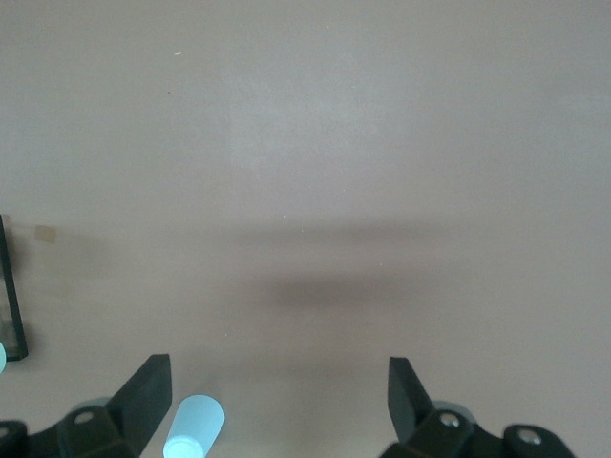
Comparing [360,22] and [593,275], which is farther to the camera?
[593,275]

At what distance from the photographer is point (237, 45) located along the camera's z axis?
0.49 metres

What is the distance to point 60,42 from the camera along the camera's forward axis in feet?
1.61

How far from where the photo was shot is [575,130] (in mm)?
499

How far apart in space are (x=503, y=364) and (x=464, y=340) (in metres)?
0.07

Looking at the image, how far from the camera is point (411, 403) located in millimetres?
115

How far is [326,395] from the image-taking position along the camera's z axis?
0.58 m

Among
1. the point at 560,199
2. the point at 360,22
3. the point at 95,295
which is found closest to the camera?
the point at 360,22

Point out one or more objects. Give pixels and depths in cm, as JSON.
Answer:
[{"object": "table", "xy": [277, 405], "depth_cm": 58.1}]

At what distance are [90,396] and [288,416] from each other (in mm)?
318

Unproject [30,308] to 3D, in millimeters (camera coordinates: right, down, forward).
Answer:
(-425, 120, 559)

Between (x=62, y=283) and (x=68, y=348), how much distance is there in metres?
0.11

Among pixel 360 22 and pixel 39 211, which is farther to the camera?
pixel 39 211

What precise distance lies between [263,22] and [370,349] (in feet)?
1.60

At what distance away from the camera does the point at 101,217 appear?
1.745 ft

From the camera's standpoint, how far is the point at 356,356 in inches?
22.16

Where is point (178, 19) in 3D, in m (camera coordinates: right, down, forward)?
(-0.172, -0.279, 0.484)

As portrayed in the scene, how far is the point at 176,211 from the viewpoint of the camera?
52.8cm
